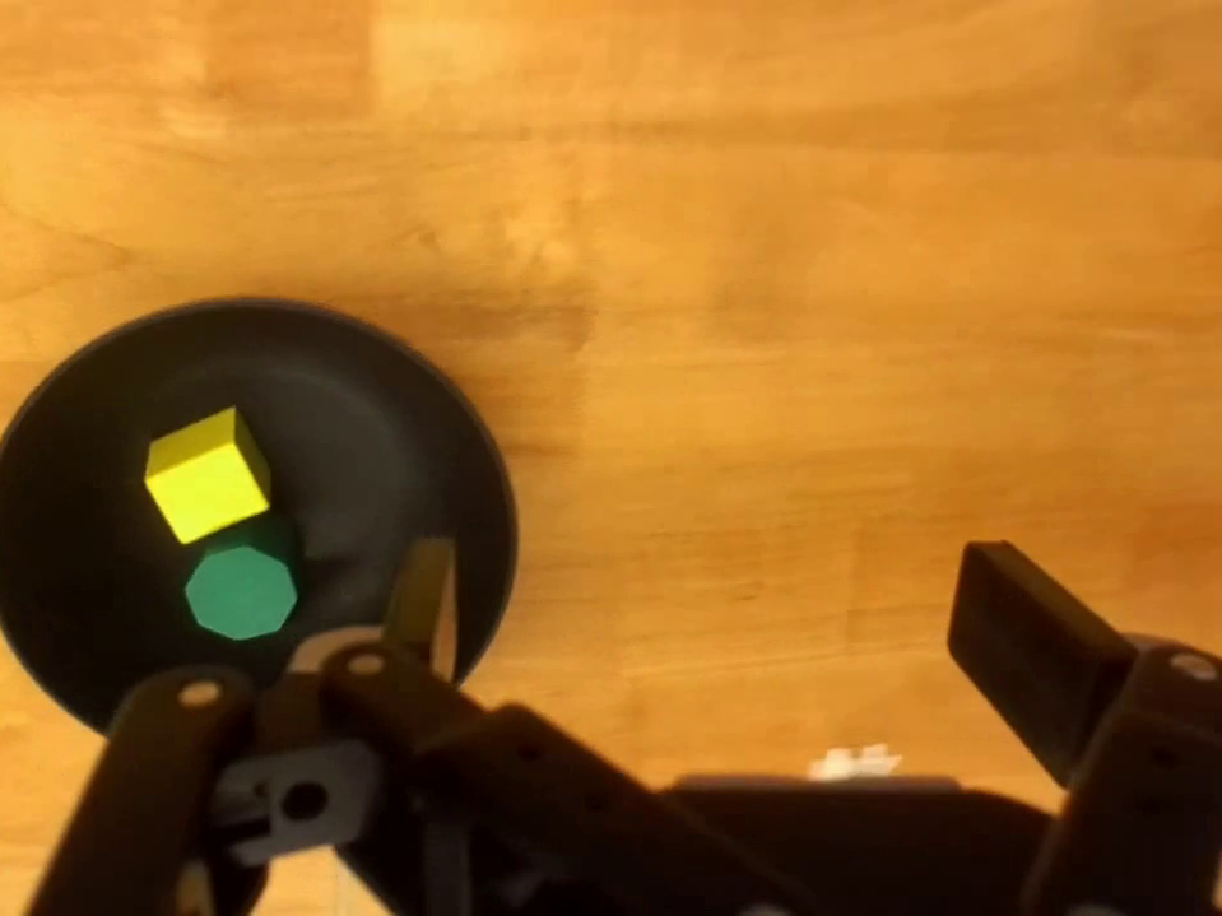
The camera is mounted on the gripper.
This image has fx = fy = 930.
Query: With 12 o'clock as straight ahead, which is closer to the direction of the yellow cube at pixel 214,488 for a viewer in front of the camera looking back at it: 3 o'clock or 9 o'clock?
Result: 3 o'clock
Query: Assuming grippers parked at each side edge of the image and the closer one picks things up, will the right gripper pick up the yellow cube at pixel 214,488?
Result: no
